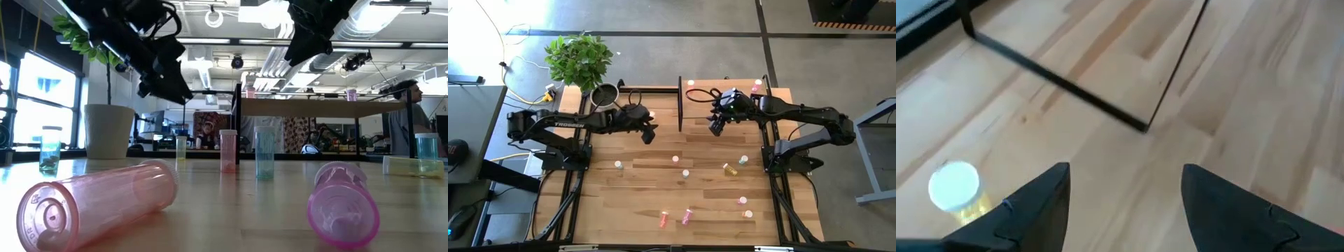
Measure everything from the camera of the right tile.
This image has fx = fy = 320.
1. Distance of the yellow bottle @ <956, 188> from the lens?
16.4 cm.
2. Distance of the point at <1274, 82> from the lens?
33.9 cm.
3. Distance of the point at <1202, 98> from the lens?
31.1 cm.
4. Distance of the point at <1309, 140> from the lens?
30.5 cm.
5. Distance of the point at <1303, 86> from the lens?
34.2 cm.
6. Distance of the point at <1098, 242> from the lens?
22.7 cm.
